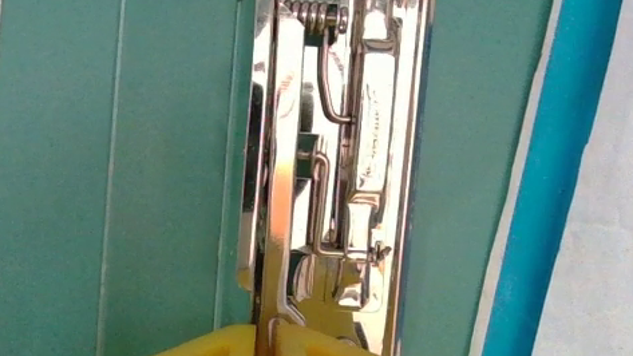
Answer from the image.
If a scanner swept across the photo starting from its right edge, which would it reach first, the blue strip at (566, 110) or the metal clip at (362, 110)?
The blue strip.

Poking the metal clip at (362, 110) so it drifts toward the blue strip at (566, 110): right or left side, as the camera sees it?
Left.

